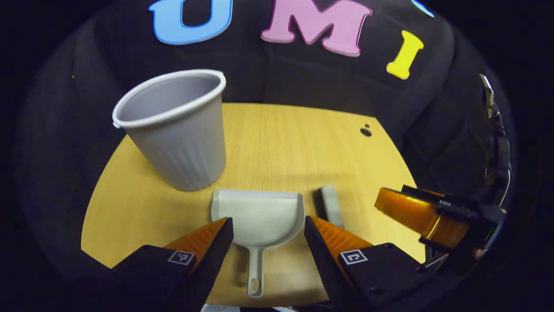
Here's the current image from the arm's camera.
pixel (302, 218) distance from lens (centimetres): 24.7
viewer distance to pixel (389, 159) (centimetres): 41.2
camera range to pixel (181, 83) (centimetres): 23.9
